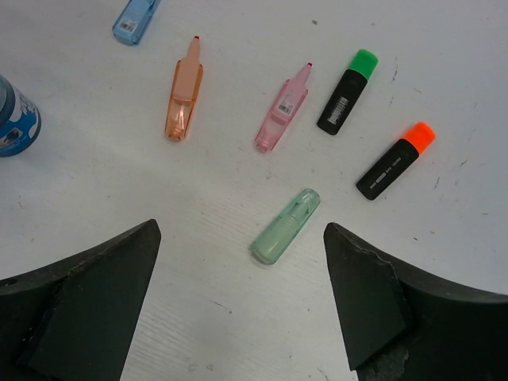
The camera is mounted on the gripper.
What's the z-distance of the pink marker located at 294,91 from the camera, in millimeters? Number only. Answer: 322
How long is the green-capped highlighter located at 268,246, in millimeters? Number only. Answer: 85
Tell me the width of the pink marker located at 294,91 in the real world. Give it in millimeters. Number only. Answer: 24
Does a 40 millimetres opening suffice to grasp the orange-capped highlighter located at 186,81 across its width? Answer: yes
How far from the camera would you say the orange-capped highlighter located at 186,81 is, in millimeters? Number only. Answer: 308
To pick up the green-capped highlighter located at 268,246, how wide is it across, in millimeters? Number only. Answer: 24
